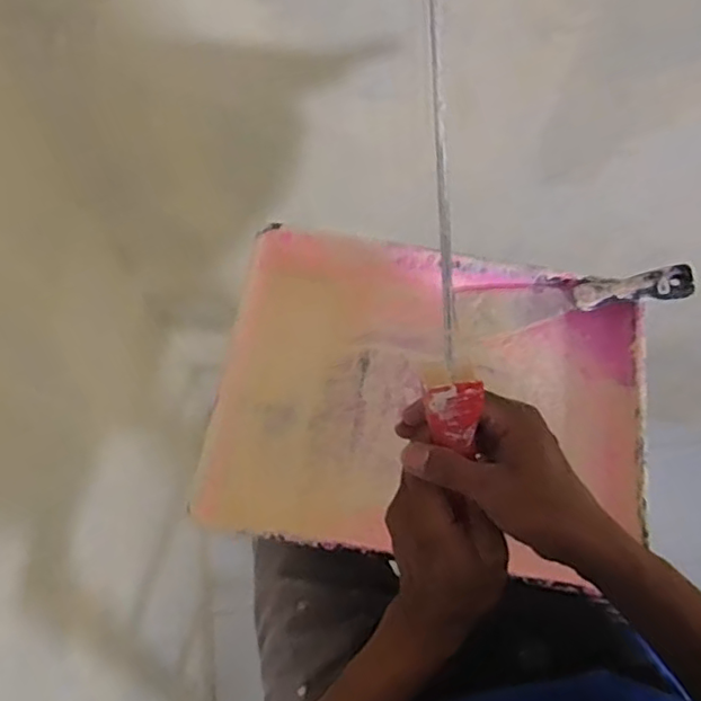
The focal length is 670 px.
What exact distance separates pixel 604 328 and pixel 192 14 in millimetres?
693

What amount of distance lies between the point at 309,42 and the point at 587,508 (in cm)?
78.7

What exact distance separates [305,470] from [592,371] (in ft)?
0.890

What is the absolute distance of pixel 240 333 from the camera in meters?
0.619

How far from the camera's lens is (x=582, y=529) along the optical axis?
0.372 metres

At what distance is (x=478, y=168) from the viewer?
116.2cm

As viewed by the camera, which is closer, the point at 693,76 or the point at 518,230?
the point at 693,76

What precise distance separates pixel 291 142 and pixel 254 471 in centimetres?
66.9

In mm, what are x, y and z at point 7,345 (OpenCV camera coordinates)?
(-485, -7, 938)

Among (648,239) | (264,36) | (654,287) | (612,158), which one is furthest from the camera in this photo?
(648,239)

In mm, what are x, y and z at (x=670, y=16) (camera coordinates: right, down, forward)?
(426, -446, 901)

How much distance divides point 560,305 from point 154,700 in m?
1.494

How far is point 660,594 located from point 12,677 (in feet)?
2.901

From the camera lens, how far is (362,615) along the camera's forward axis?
54.8 cm

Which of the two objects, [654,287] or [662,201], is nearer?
[654,287]

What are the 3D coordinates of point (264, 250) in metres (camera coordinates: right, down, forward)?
(-0.080, -0.092, 0.618)

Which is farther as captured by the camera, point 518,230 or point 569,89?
point 518,230

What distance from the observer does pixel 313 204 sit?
1.161 m

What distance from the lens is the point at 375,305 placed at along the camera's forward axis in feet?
2.079

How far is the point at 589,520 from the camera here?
0.373 metres

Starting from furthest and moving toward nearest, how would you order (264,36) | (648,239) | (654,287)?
(648,239)
(264,36)
(654,287)

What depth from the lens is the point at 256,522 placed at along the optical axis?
22.24 inches

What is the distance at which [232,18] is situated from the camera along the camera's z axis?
36.01 inches
